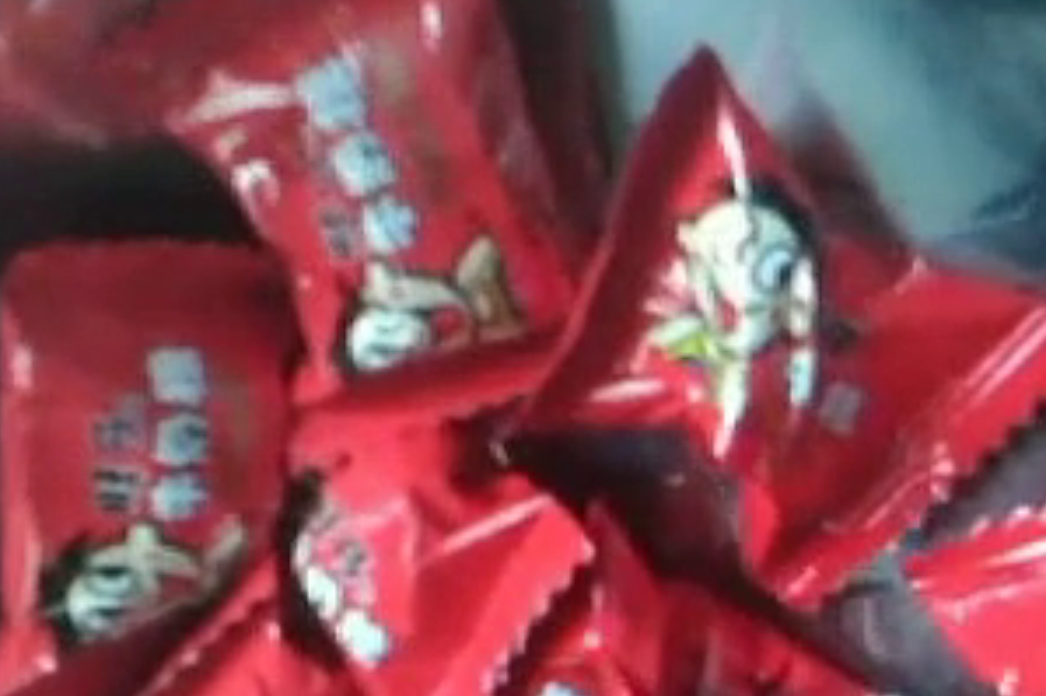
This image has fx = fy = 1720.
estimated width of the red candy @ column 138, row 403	2.0 cm
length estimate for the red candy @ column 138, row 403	3.6 cm
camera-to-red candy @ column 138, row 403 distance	13.0 cm
